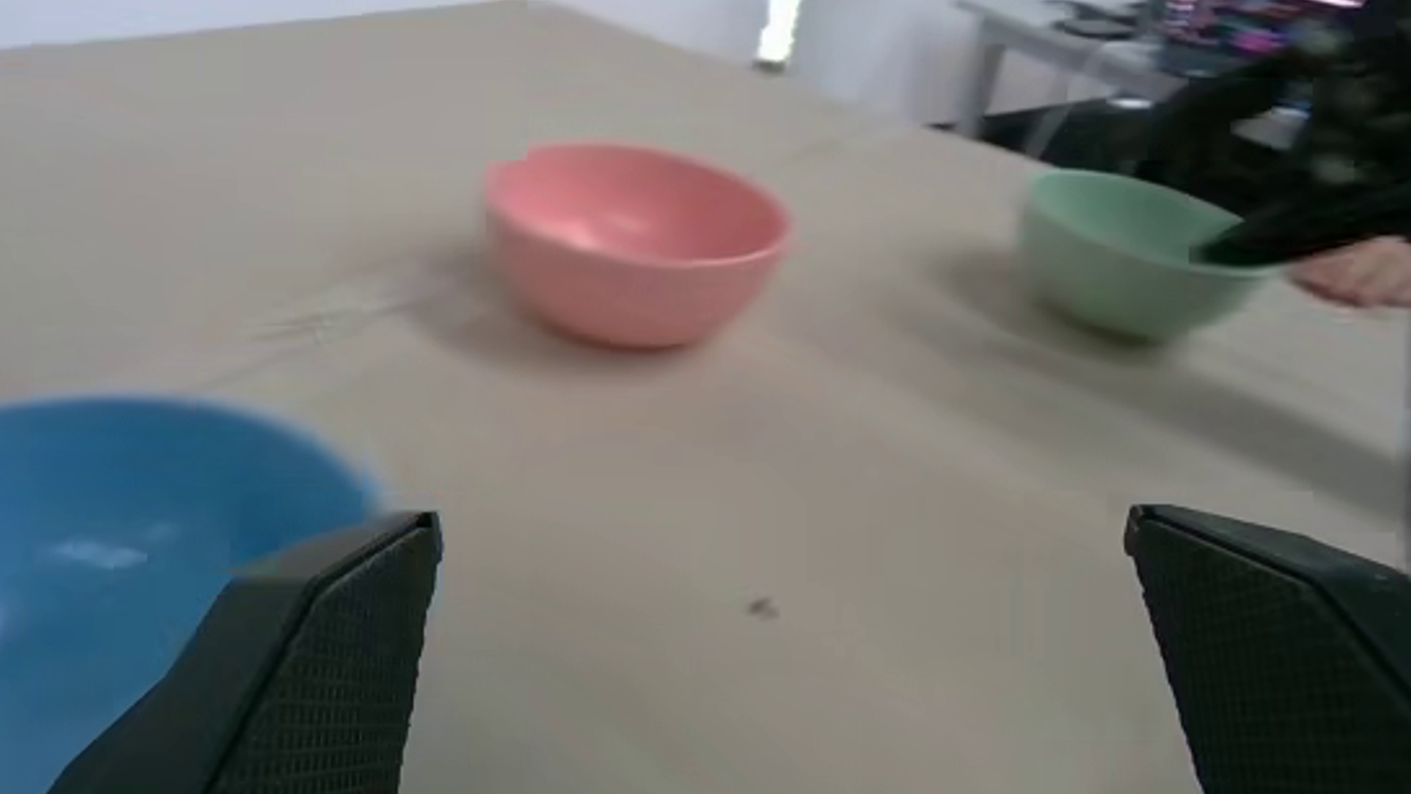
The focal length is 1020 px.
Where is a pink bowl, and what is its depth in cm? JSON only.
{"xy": [678, 241], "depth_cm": 48.6}
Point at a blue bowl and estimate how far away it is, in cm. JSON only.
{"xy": [52, 541], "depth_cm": 26.7}
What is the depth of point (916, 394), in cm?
44.1
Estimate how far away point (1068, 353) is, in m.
0.496
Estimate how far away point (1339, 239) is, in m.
0.387
